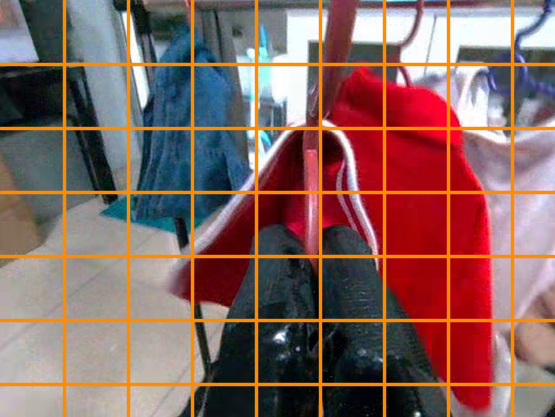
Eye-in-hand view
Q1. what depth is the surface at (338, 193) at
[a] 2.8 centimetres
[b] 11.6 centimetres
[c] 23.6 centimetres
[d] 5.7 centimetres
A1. [b] 11.6 centimetres

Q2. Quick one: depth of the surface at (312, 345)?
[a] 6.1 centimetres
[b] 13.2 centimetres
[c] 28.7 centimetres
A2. [a] 6.1 centimetres

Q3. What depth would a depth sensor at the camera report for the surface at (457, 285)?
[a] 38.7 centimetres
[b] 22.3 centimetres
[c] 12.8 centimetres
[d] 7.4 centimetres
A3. [a] 38.7 centimetres

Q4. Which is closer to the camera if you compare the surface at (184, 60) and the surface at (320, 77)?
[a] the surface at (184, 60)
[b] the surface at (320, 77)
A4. [b] the surface at (320, 77)

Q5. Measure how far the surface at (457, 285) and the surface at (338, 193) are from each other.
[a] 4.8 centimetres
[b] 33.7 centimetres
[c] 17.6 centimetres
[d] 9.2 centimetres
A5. [b] 33.7 centimetres

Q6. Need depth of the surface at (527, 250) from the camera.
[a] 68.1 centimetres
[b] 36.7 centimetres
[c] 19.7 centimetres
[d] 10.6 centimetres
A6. [b] 36.7 centimetres

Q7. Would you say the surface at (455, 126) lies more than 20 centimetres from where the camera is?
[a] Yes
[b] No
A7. [a] Yes

